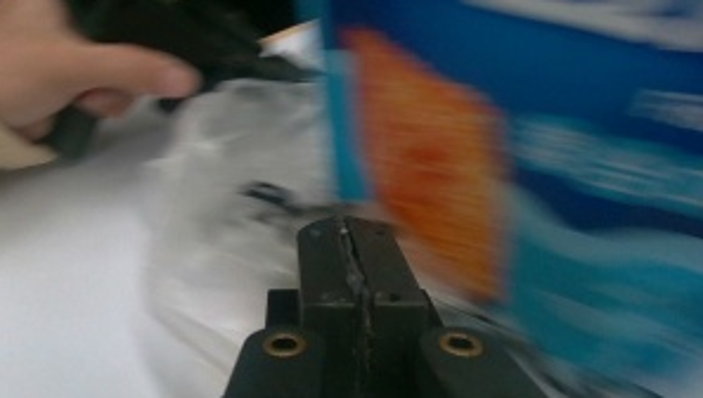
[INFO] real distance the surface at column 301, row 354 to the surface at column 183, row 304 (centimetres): 16.1
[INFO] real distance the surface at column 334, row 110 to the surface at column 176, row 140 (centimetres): 13.7
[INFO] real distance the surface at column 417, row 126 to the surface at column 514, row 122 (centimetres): 3.3
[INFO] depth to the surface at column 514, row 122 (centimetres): 12.8
